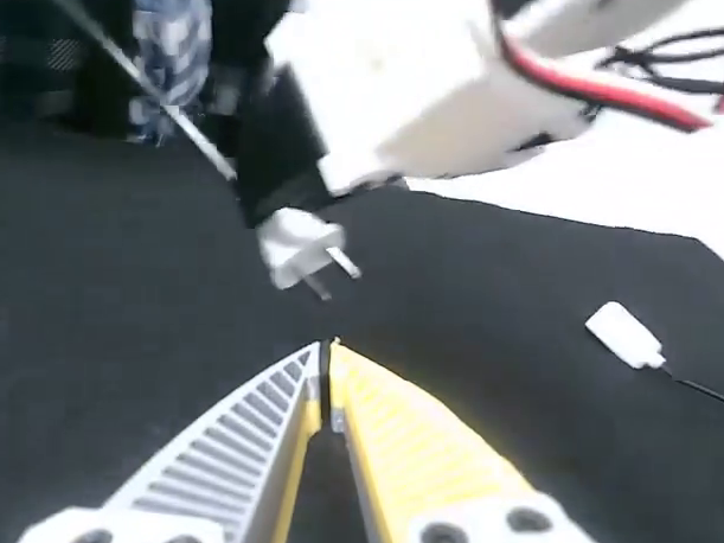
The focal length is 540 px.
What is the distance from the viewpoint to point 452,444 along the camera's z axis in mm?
94

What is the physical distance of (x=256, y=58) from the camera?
5.181ft

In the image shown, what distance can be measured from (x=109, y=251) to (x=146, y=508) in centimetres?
26.3

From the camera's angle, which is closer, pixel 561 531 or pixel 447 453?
pixel 561 531

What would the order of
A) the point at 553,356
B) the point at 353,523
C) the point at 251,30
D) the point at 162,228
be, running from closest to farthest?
the point at 353,523 → the point at 162,228 → the point at 553,356 → the point at 251,30

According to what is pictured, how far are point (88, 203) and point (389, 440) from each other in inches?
12.02

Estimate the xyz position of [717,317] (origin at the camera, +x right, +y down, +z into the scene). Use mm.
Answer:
(356, 46, 547)

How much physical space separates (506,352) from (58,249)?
0.286 metres

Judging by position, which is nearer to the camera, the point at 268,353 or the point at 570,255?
the point at 268,353

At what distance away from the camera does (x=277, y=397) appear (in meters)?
0.112

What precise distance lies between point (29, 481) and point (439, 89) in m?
0.204

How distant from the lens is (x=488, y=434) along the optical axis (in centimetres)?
30.5

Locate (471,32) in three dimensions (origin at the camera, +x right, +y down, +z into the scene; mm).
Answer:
(20, -43, 97)

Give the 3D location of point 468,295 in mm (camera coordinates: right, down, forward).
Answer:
(81, 18, 411)

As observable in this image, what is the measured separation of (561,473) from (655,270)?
36.9 cm

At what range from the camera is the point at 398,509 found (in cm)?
8.1

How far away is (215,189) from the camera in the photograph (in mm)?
400

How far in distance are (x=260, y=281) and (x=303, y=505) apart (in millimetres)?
145

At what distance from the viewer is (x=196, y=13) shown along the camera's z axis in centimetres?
62.3

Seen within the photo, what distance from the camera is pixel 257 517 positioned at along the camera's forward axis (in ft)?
0.266

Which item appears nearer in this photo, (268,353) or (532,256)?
(268,353)

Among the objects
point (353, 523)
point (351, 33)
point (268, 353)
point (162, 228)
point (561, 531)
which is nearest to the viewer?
point (561, 531)

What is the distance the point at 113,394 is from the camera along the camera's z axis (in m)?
0.241
